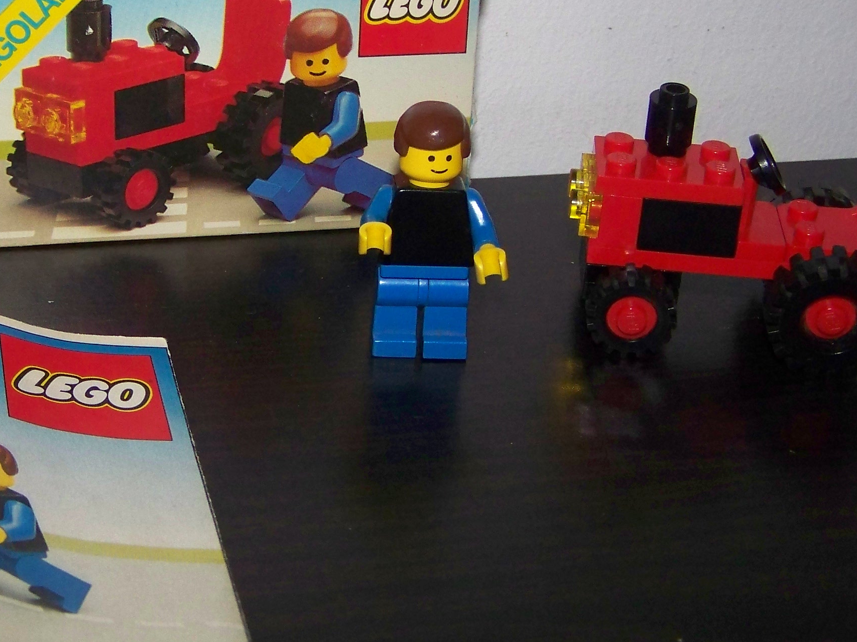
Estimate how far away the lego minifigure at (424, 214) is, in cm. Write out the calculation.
Endpoints: (417, 102), (449, 359)
Real size ≈ 4.3 cm
Size in pixels = sqrt((449 - 417)^2 + (359 - 102)^2) = 259 px
Focal length ≈ 1690 px
Distance = focal length * real size / size in pixels = 1690 * 4.3 / 259 = 28.1 cm
